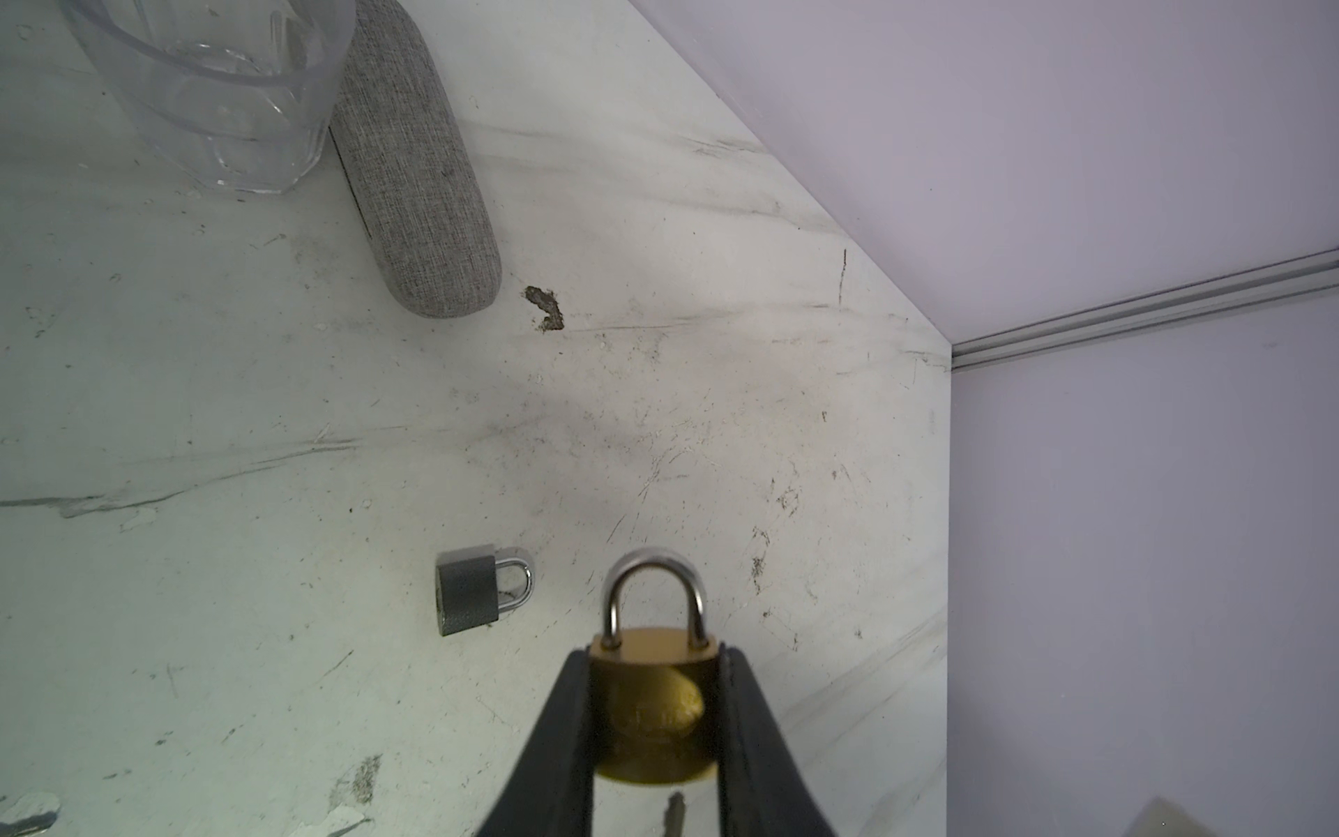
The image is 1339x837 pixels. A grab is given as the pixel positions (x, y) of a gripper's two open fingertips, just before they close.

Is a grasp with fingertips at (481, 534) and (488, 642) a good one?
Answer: Yes

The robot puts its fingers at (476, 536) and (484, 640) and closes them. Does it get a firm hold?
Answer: Yes

